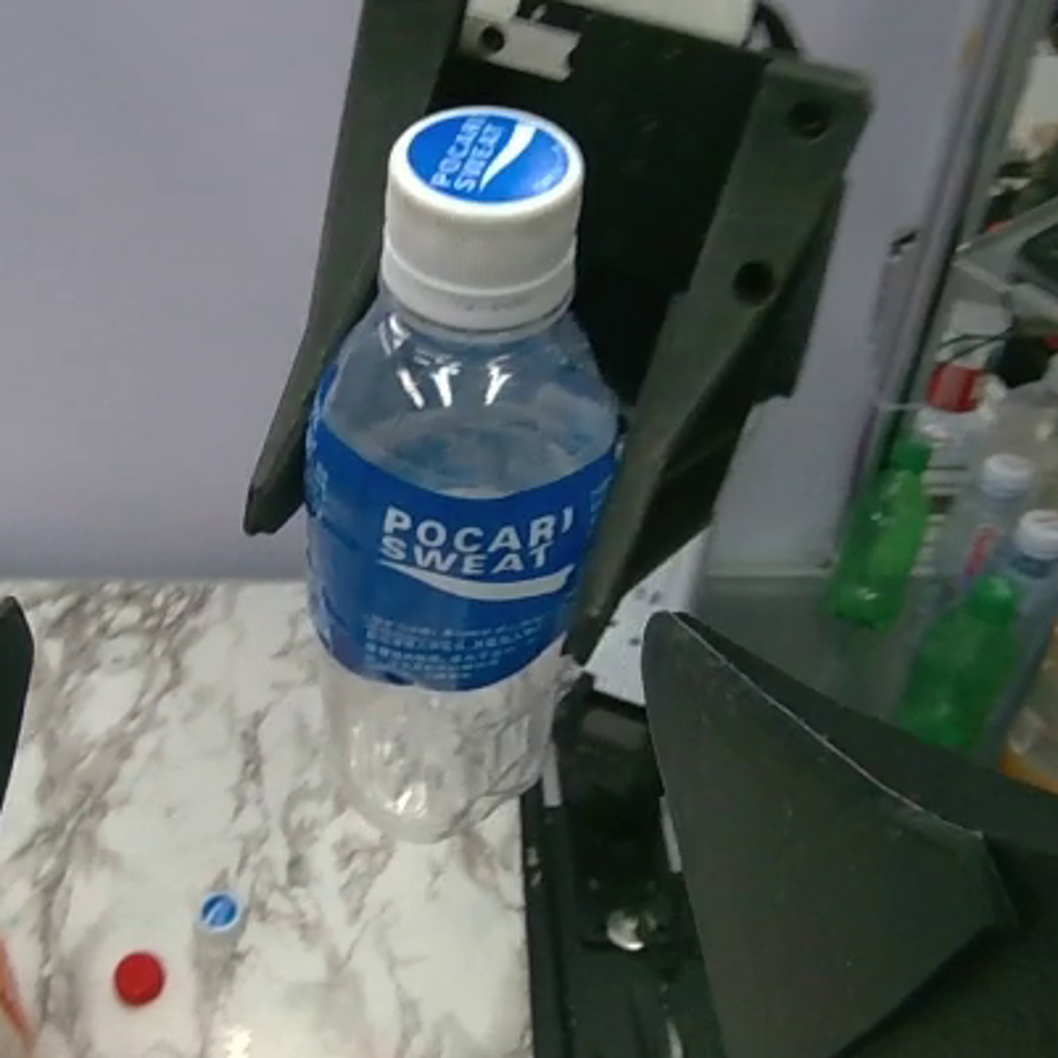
If a person carried the blue-and-white cap at (486, 180) to the red cap at (141, 977), would they be moving it farther from the camera or closer to the camera?
farther
In relation to the red cap at (141, 977), is the blue-and-white cap at (486, 180) right or left in the image?
right
Is the blue-and-white cap at (486, 180) narrow enough to fit between fingers that open to 0.06 metres? Write 1 for yes and 0 for no.
1
Relative to the photo, should the blue-and-white cap at (486, 180) be pushed down or up so it arrives at the red cap at (141, 977)?
down
